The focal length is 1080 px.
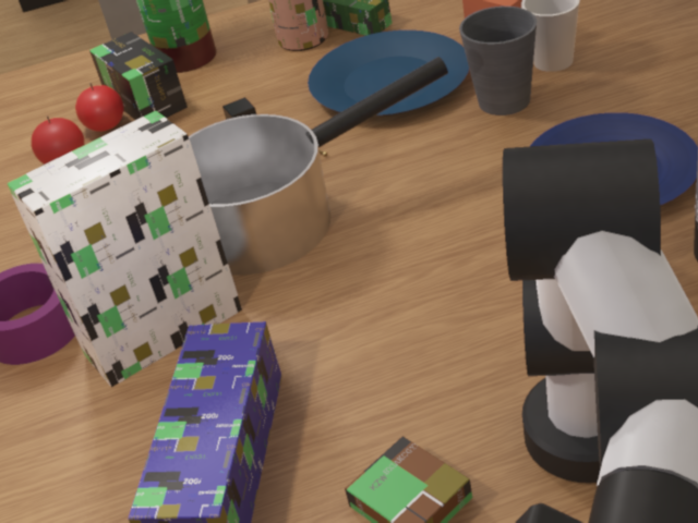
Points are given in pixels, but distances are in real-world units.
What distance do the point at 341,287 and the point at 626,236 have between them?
54.5 centimetres

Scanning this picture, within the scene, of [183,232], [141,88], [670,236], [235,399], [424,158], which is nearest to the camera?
[235,399]

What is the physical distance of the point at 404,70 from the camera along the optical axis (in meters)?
1.433

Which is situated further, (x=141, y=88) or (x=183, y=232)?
(x=141, y=88)

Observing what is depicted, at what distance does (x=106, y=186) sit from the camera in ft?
3.138

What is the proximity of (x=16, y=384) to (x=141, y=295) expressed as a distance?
171 mm

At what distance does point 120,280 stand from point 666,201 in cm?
56.0

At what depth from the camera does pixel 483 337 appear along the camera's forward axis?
1.030 m

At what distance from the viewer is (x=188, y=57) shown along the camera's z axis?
1.521 metres

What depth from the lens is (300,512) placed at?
35.74 inches

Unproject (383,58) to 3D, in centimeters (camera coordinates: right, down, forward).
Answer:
(4.7, -27.6, 146.6)

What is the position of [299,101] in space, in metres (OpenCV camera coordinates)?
(-0.065, -0.210, 1.421)

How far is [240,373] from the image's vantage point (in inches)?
37.11

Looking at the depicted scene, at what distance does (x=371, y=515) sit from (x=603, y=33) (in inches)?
32.24

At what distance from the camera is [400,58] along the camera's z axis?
1458mm

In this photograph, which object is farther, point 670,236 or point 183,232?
point 670,236

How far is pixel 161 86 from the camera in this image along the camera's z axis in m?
1.418
